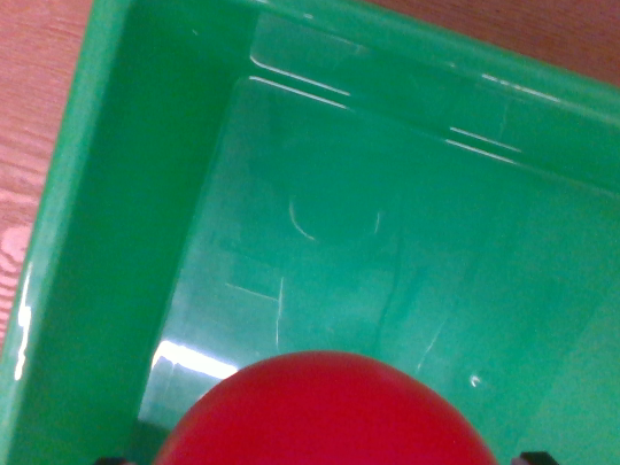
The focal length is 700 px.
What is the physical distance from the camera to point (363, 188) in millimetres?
360

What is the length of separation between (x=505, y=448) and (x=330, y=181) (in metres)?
0.177

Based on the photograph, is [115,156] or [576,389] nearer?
[115,156]

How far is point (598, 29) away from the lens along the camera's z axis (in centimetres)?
34.3

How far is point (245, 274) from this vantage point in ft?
1.223

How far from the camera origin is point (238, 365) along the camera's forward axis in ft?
1.259

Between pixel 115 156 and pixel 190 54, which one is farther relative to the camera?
pixel 190 54

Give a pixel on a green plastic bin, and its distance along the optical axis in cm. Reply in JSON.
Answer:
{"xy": [94, 171], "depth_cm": 24.1}

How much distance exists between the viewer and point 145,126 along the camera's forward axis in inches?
10.55

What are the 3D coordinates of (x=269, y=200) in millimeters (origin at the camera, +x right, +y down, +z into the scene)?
(-21, -17, 364)

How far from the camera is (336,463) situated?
4.50 inches

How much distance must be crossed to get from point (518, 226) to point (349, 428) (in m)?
0.264

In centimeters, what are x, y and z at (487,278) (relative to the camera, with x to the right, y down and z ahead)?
(9.3, 2.4, 36.7)

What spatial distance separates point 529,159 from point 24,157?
10.20 inches

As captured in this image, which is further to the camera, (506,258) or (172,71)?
(506,258)

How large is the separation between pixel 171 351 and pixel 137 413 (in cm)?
4.1

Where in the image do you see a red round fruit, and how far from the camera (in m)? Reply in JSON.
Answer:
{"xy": [326, 429], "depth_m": 0.120}

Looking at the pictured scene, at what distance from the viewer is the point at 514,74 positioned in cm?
21.3

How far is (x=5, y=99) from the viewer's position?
365mm
